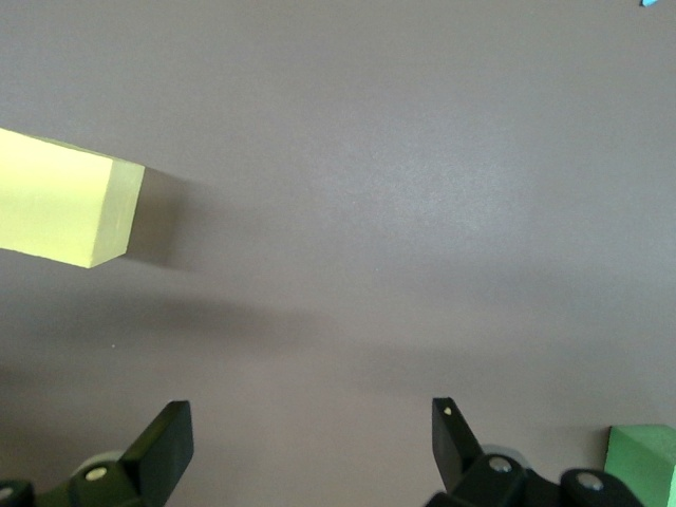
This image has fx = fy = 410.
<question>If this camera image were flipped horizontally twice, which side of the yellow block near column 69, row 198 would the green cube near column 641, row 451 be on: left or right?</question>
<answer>right</answer>
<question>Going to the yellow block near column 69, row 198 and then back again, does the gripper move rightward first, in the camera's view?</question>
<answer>no</answer>
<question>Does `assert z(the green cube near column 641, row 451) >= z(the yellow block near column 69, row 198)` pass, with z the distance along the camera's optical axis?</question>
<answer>yes</answer>
